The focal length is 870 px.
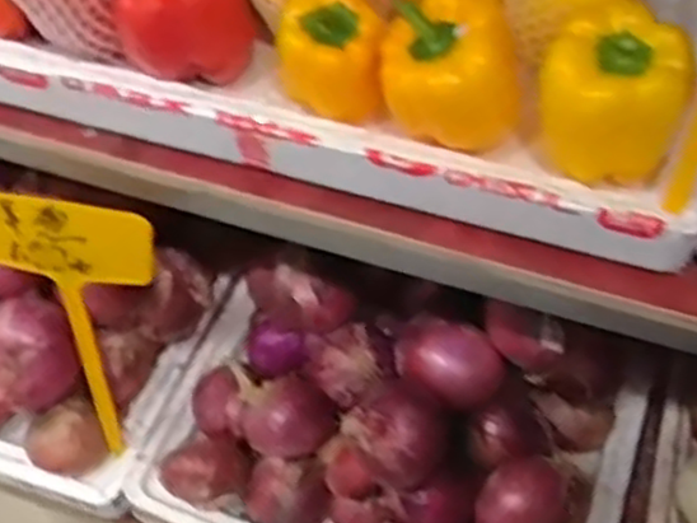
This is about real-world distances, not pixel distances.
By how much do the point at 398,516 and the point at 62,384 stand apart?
0.34m

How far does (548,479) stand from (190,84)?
0.45 m

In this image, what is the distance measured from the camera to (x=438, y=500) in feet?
2.48

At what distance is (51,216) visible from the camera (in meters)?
0.65

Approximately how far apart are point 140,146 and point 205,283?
30.4 cm

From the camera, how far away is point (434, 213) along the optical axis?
0.58 meters

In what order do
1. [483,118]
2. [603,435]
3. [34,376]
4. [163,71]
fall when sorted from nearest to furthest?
1. [483,118]
2. [163,71]
3. [34,376]
4. [603,435]

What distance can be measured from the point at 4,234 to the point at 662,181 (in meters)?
0.48

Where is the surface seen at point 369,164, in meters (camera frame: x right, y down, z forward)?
(0.014, -0.063, 0.565)

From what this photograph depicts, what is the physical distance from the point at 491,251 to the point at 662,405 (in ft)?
1.40

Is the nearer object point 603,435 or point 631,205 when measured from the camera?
point 631,205

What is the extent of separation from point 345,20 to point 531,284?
212 millimetres

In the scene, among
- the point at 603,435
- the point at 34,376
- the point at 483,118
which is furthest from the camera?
the point at 603,435

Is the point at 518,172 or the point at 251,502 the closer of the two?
the point at 518,172

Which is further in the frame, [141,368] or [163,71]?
[141,368]

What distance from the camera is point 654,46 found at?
0.52 meters

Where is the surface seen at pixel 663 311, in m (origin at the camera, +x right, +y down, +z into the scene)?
(0.204, 0.032, 0.559)

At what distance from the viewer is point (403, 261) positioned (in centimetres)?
61.1

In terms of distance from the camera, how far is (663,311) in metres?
0.56

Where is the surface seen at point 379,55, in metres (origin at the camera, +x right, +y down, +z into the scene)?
(0.020, -0.133, 0.556)

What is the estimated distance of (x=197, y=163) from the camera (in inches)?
24.47

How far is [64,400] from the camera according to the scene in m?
0.85

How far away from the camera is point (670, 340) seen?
58.3 centimetres
